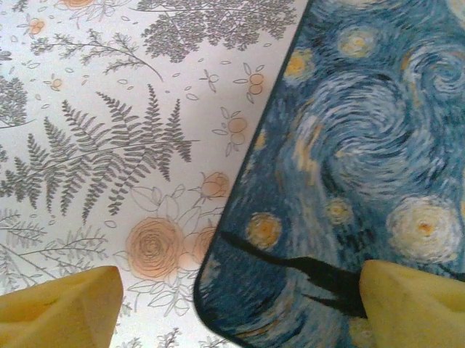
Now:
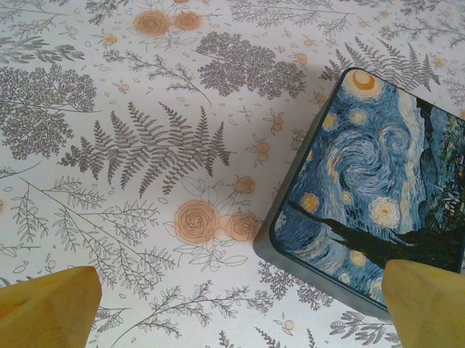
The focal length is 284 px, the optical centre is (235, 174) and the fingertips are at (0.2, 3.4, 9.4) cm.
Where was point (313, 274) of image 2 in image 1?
out of view
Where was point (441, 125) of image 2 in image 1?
out of view
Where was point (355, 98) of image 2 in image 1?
[349, 8]
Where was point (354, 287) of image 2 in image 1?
out of view
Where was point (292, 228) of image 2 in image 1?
[231, 284]
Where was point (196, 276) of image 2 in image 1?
[159, 323]
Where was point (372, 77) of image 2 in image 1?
out of view
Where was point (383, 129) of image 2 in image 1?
[414, 54]
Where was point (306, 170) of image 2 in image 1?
[254, 168]
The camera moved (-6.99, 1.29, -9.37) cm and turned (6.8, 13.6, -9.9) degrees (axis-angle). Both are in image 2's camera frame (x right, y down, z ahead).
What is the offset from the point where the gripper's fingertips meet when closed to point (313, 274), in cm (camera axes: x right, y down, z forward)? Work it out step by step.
Match in image 1: out of view, so can't triangulate
Estimated depth ≈ 18.9 cm
Right of the camera ≈ 5.3 cm
Down from the camera ≈ 6.8 cm
From the fingertips = (right, down, depth) - fingertips = (5.3, 6.8, 18.9) - (0.2, 3.4, 9.4) = (5.1, 3.4, 9.5) cm
Between the fingers? no
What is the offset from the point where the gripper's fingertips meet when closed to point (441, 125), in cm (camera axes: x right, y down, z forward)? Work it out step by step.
Match in image 1: out of view, so can't triangulate
Estimated depth ≈ 23.1 cm
Right of the camera ≈ 17.0 cm
Down from the camera ≈ -4.0 cm
From the fingertips = (right, down, depth) - fingertips = (17.0, -4.0, 23.1) - (0.2, 3.4, 9.4) = (16.8, -7.4, 13.7) cm
Between the fingers? no
